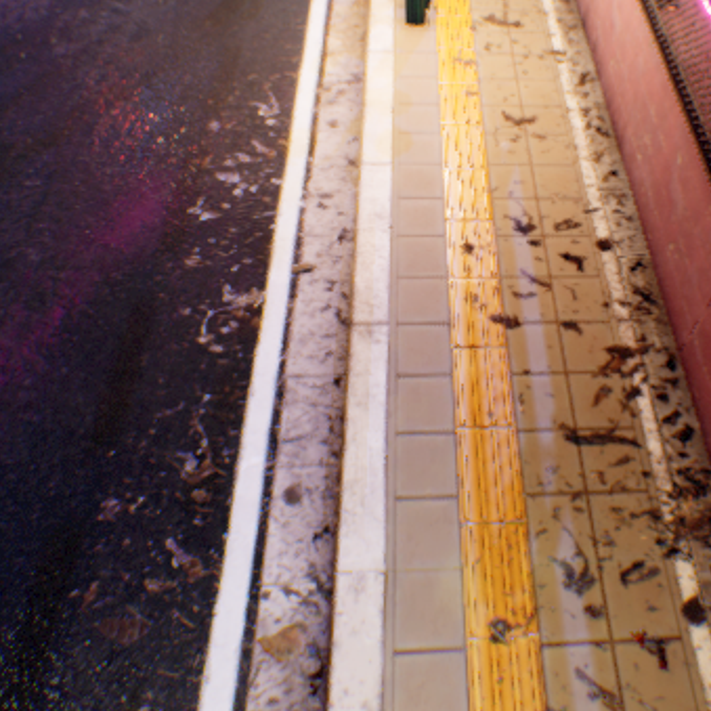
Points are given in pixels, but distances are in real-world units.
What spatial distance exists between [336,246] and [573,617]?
2.69 metres

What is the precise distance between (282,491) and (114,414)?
1.10 metres

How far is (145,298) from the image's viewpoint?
4.61 m

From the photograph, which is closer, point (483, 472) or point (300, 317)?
point (483, 472)

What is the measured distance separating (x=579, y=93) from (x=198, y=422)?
12.5 ft

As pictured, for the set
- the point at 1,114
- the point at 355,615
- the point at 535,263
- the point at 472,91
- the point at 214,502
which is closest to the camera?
the point at 355,615

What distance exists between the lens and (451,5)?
579 centimetres

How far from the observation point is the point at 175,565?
3.80m

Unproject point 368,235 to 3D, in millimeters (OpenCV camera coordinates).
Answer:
(98, -820, 4490)

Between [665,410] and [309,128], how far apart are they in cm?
344

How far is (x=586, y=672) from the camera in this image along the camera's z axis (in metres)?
3.20

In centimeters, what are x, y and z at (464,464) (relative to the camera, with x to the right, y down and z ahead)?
(60, 55, 368)

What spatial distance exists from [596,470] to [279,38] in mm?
4689

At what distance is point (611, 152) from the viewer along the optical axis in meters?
4.71

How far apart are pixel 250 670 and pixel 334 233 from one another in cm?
261

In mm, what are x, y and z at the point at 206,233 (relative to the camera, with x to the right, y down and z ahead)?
(-1015, -886, 4852)

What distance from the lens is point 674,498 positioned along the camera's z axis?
3511 millimetres

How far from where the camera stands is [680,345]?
3.80m

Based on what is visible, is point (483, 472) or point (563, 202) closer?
point (483, 472)

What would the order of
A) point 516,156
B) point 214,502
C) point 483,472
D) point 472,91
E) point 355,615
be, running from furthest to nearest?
point 472,91 > point 516,156 > point 214,502 > point 483,472 > point 355,615

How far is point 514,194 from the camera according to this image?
4.60 m

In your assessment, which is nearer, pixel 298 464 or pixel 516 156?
pixel 298 464

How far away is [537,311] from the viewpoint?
4115mm
